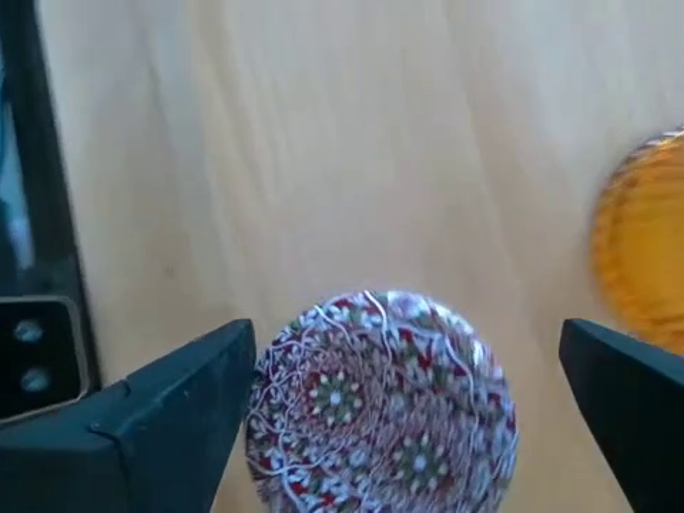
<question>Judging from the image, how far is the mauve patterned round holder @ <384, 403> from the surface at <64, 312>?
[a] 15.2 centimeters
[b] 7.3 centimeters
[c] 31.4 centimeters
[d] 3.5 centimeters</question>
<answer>[a] 15.2 centimeters</answer>
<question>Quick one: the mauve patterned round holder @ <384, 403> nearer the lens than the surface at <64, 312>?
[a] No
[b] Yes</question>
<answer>[b] Yes</answer>
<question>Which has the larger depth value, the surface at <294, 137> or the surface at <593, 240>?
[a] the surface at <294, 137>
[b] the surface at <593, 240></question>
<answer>[a] the surface at <294, 137></answer>
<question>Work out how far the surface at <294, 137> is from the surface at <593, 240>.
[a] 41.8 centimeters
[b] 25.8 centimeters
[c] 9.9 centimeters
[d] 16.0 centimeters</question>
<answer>[c] 9.9 centimeters</answer>
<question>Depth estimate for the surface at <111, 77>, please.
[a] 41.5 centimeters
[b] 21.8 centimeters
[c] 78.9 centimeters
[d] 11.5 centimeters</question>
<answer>[b] 21.8 centimeters</answer>
